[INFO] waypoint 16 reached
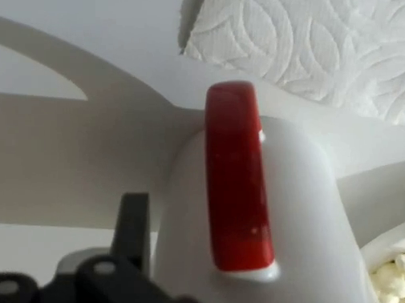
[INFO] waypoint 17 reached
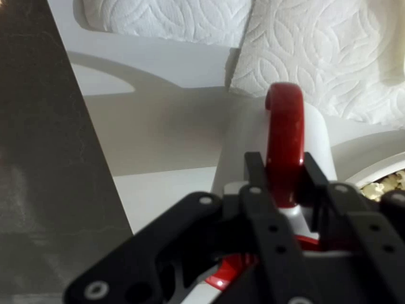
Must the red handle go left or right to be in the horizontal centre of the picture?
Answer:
left
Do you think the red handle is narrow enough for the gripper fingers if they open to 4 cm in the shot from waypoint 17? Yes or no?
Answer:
Yes
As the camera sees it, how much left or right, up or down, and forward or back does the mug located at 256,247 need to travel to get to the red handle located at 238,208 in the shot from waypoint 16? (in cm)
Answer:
left 0.5, up 1.0 and back 0.1
